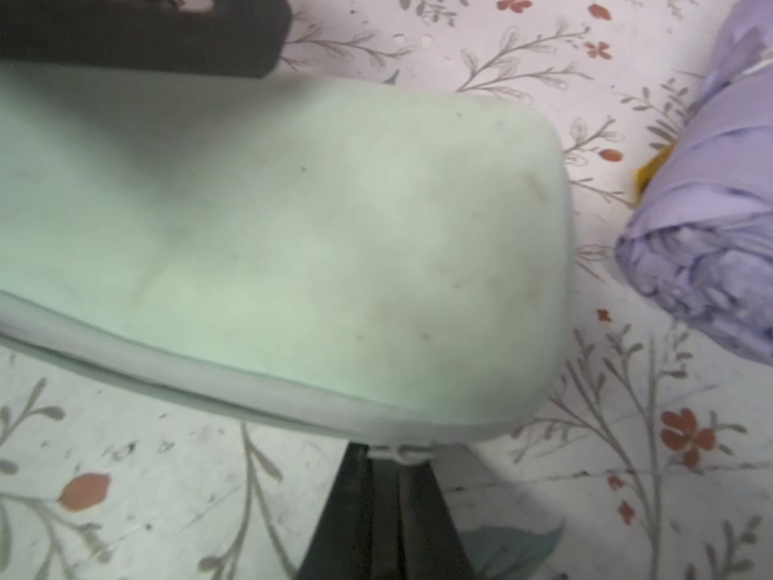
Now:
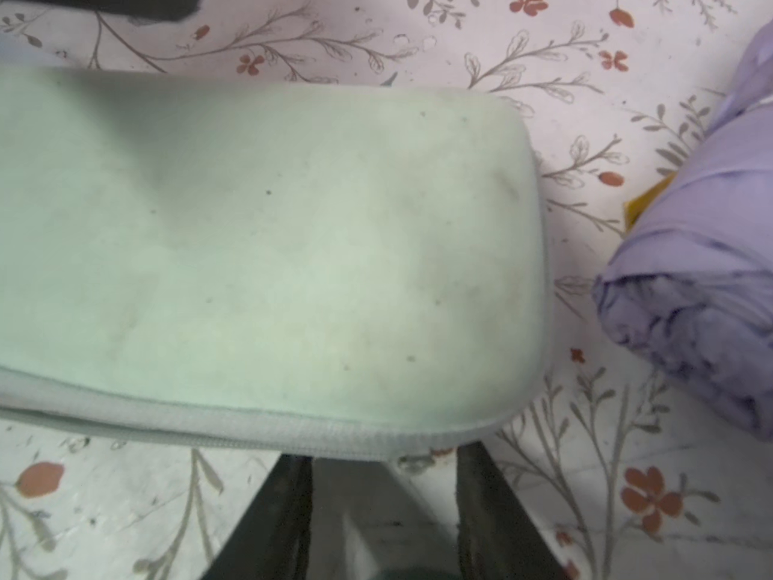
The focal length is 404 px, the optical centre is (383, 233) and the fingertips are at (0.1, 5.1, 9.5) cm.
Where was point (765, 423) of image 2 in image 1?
out of view
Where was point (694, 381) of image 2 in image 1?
[718, 321]
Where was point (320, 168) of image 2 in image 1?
[353, 154]
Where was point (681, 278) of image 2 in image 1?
[704, 226]
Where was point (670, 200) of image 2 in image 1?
[682, 161]
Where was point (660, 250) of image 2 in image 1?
[683, 203]
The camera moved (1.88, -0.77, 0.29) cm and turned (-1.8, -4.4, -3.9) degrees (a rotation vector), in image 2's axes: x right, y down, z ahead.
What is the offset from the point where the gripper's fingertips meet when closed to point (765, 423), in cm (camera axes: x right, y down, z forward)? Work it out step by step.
Match in image 1: out of view, so can't triangulate
Depth ≈ 8.4 cm
Right of the camera ≈ 8.0 cm
Down from the camera ≈ 3.7 cm
From the fingertips = (right, down, depth) - fingertips = (8.0, 3.7, 8.4) - (0.1, 5.1, 9.5) = (7.9, -1.4, -1.1) cm
Is that point where the fingertips would close? no
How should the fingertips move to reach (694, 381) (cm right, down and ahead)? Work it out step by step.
Match in image 1: (718, 321)
Lens distortion: small
Corrected for the turn = (718, 321) rotated by (1.8, 4.4, 3.9) degrees = (764, 338)
Parallax in x = 764 - 694 = 70 px
Pixels from centre = 764 - 383 = 381 px
Depth = (focal length * move right - pixels from centre * move ahead) / parallax = (404 * 1.88 - 381 * 0.29) / 70 = (759.52 - 110.49) / 70 = 649.03 / 70 = 9.3 cm
Right of the camera ≈ 7.2 cm
Down from the camera ≈ 3.2 cm
From the fingertips = (right, down, depth) - fingertips = (7.2, 3.2, 9.3) - (0.1, 5.1, 9.5) = (7.1, -1.9, -0.2) cm
Is that point where the fingertips would close? no
